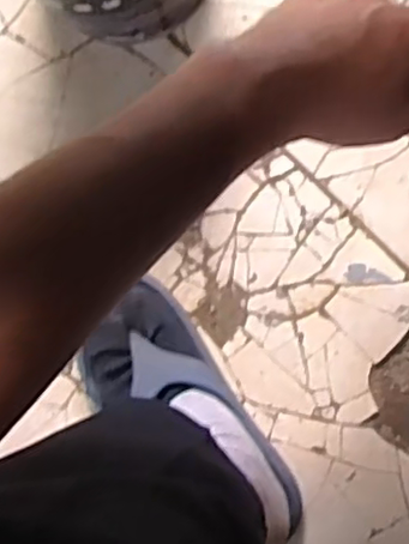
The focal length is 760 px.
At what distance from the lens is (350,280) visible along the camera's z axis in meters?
0.632

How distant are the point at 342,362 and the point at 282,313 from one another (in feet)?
0.213

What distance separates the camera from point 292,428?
0.639 metres

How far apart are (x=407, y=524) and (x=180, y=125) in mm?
466

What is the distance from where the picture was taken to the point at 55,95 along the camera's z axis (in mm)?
671

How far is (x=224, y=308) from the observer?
25.59 inches

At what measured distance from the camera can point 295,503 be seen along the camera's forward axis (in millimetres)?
612

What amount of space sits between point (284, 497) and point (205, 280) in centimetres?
18.9

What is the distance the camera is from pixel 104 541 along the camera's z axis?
0.940 feet

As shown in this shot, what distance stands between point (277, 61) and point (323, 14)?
46 millimetres

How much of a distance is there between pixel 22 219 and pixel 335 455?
459 mm

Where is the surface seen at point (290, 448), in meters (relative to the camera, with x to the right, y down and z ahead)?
(0.073, 0.148, 0.638)

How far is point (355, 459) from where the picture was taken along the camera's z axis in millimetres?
629

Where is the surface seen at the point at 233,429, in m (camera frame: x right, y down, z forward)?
(0.022, 0.117, 0.568)

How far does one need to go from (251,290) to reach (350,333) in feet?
0.300

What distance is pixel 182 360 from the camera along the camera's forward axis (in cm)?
61.4

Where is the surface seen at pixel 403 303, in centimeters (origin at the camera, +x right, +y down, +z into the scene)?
(16.7, 2.7, 62.5)

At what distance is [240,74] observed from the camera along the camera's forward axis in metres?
0.295
